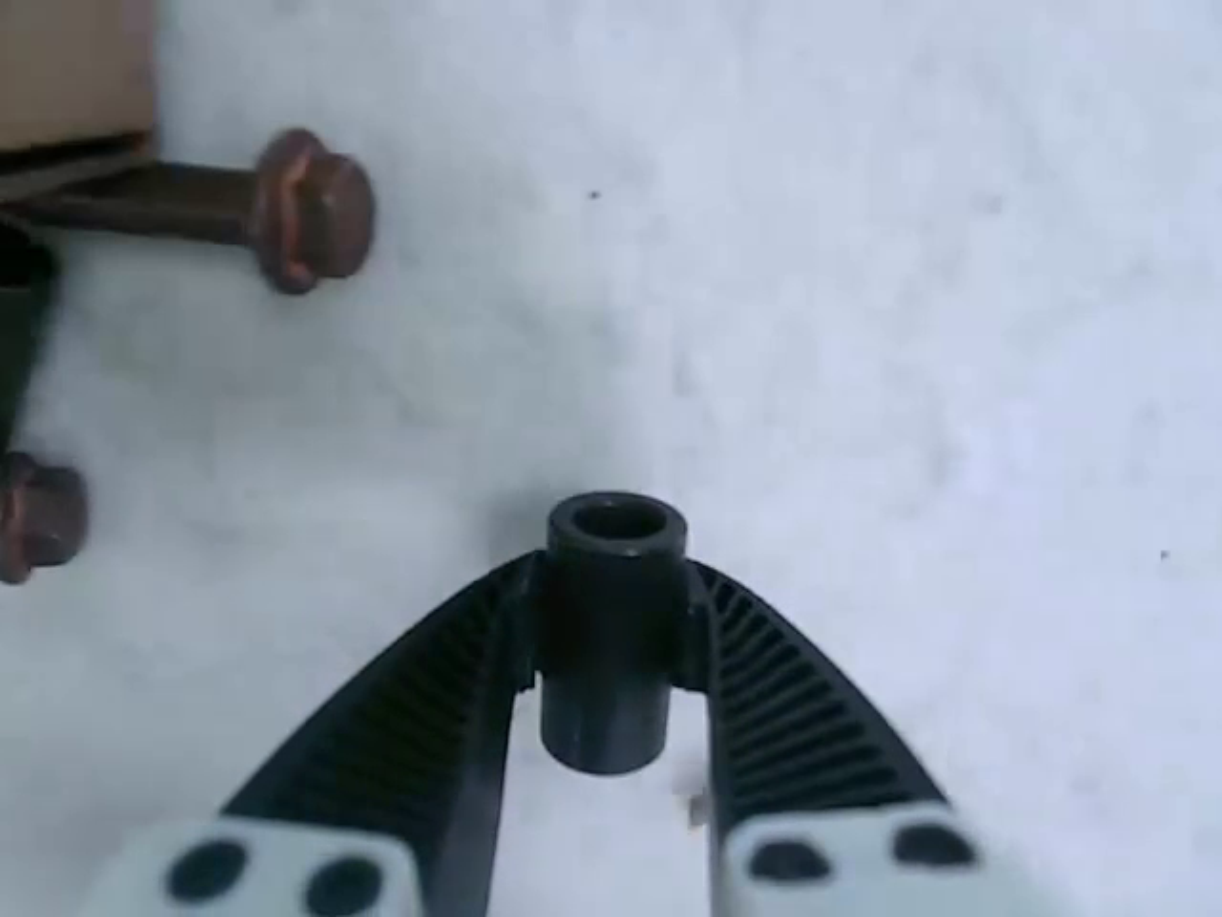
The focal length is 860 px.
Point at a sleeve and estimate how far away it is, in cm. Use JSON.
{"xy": [608, 660], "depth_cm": 11.5}
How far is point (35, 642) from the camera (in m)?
0.159
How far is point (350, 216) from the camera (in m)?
0.112
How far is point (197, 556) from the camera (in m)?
0.150
